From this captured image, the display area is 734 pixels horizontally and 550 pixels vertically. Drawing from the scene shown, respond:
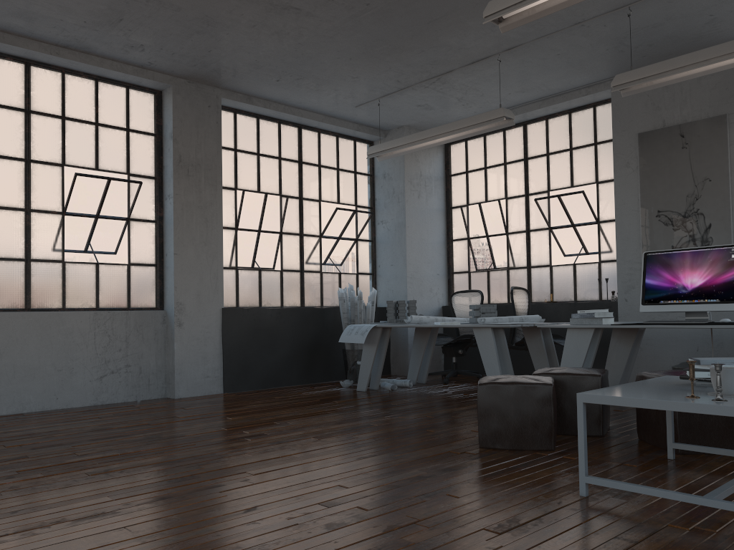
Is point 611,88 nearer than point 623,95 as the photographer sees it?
No

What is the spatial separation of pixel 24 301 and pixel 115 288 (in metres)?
0.83

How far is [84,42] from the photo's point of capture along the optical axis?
563cm

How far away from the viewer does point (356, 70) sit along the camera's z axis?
21.0 feet

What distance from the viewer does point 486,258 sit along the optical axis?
8473 mm

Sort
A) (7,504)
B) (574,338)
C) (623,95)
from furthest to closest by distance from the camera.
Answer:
1. (623,95)
2. (574,338)
3. (7,504)

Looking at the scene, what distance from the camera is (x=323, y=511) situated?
103 inches

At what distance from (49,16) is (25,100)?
3.07ft

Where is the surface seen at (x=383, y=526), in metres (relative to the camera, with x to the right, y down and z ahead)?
(0.06, 0.89, 2.42)

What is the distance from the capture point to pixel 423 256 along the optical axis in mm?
8453

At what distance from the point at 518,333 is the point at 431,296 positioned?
1.85 meters

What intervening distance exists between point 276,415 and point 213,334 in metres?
1.82

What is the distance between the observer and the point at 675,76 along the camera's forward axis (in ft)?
16.1

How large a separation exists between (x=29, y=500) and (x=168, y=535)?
910 millimetres

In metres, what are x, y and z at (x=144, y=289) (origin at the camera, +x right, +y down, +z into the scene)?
(-2.25, -0.03, 6.43)

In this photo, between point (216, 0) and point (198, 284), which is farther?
point (198, 284)

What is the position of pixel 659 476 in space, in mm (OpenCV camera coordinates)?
(1406, 886, 3058)

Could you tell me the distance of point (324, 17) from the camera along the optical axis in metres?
5.24

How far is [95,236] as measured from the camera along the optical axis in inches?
248

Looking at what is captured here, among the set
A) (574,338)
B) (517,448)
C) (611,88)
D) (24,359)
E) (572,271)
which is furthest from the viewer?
(572,271)

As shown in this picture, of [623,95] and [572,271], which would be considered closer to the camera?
[623,95]

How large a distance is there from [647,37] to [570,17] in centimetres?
93

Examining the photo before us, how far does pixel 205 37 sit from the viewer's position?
18.3 feet
